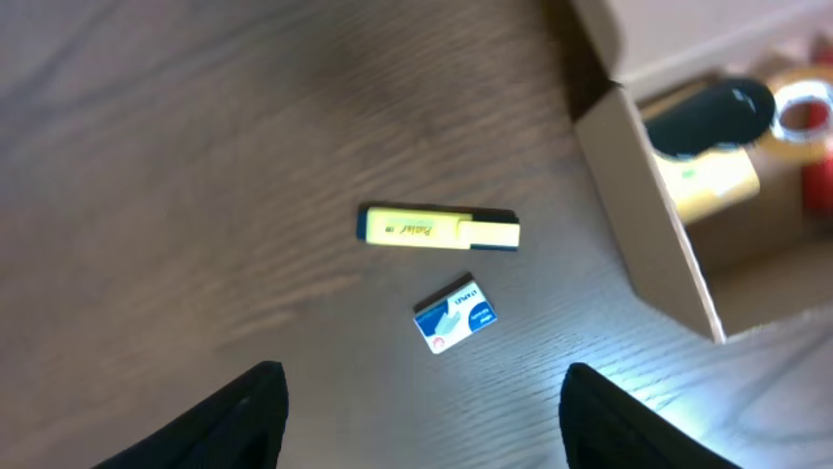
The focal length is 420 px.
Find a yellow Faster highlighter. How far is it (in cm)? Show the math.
Location: (395, 227)
Opposite edges: (357, 224), (518, 234)
Size in the image = √((518 − 357)² + (234 − 224)²) = 161 px
True size ≈ 11.5 cm
Distance = focal length × true size ÷ size in the image = 420 × 11.5 ÷ 161 = 30.0 cm
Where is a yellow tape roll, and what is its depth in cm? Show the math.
Location: (799, 86)
Opposite edges: (794, 71), (794, 162)
Size in the image = 162 − 71 = 91 px
True size ≈ 5.6 cm
Distance = focal length × true size ÷ size in the image = 420 × 5.6 ÷ 91 = 25.8 cm
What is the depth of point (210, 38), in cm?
32.7
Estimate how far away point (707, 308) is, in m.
0.199
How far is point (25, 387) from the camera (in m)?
0.366
